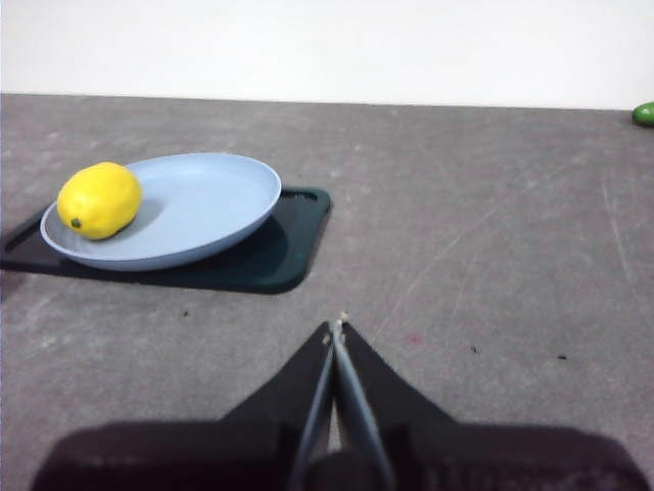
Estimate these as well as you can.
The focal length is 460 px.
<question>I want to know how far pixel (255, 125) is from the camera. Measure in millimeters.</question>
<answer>663 millimeters.</answer>
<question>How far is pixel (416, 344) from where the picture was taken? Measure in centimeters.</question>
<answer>I'd estimate 29.5 centimeters.</answer>
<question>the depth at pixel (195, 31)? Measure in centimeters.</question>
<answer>Looks like 73.0 centimeters.</answer>
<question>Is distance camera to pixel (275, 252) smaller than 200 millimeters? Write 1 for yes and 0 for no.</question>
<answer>0</answer>
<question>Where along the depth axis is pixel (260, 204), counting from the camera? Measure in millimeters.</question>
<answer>I'd estimate 420 millimeters.</answer>
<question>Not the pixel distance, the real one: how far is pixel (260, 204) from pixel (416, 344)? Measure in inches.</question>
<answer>They're about 7.9 inches apart.</answer>
